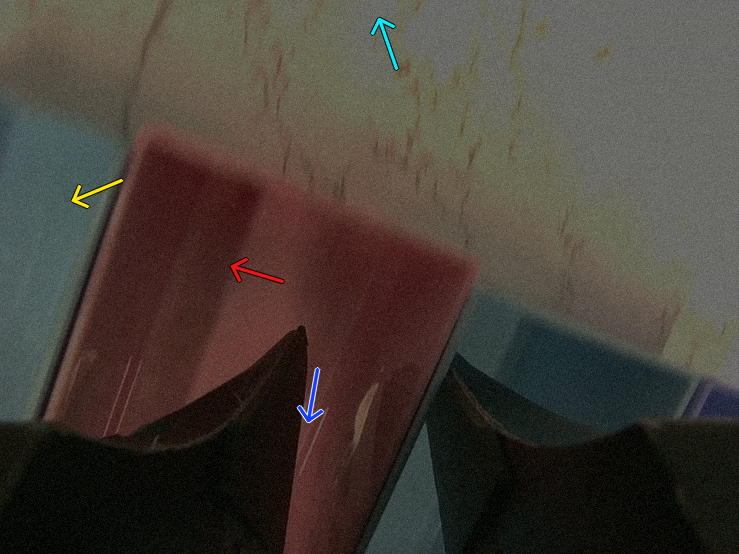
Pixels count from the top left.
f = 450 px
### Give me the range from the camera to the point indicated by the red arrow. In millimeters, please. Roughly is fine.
~159 mm

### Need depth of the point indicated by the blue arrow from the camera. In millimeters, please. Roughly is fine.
~168 mm

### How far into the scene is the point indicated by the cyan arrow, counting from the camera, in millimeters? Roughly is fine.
~154 mm

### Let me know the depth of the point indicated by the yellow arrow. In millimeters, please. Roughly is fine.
~146 mm

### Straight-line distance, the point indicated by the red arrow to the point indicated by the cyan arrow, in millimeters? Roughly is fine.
~99 mm

